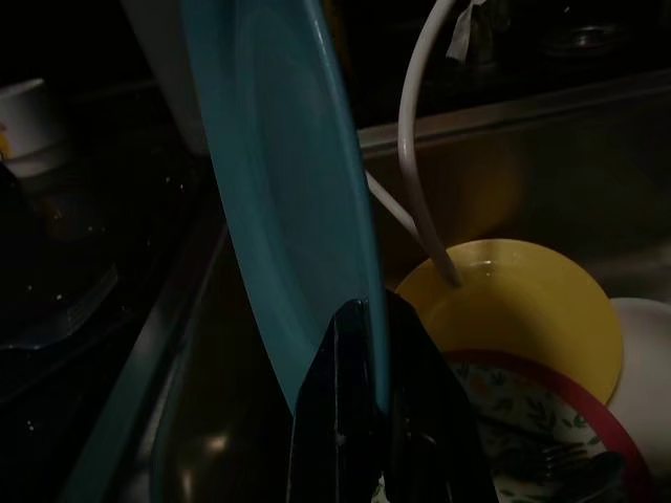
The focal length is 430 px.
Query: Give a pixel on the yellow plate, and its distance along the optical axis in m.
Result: [524, 313], 0.373 m
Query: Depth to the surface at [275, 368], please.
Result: 0.194 m
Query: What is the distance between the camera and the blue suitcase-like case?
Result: not in view
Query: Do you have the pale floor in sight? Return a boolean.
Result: false
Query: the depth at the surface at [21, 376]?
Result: 0.189 m
